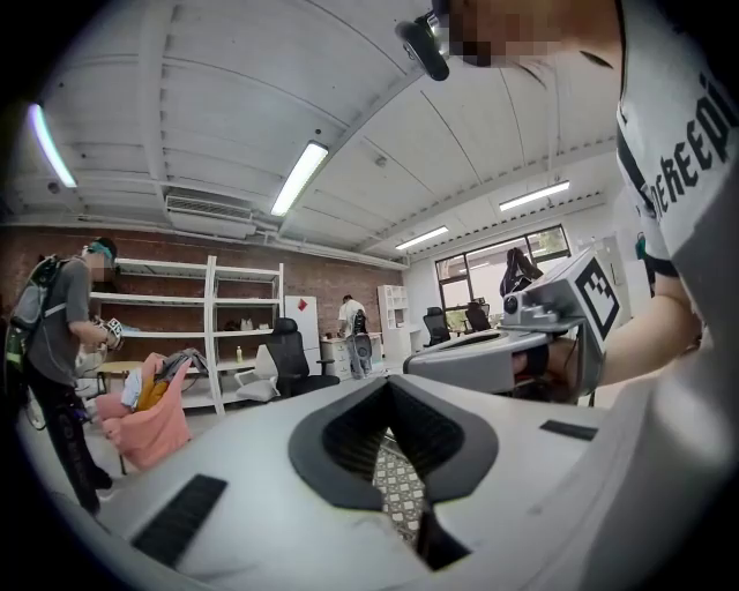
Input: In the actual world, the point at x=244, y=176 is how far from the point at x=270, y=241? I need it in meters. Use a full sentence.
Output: Between the point at x=244, y=176 and the point at x=270, y=241, the distance is 1.09 m.
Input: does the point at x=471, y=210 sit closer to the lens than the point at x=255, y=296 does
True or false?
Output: false
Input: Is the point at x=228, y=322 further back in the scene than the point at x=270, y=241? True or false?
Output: false
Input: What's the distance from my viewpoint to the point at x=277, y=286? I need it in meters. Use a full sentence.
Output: The distance between the camera and the point at x=277, y=286 comes out to 2.21 m.
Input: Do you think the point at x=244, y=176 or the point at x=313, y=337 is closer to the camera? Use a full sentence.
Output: Out of the point at x=244, y=176 and the point at x=313, y=337, closest to the camera is the point at x=244, y=176.
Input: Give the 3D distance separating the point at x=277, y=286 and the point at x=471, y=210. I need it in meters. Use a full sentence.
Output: The vector from the point at x=277, y=286 to the point at x=471, y=210 has a length of 3.28 m.
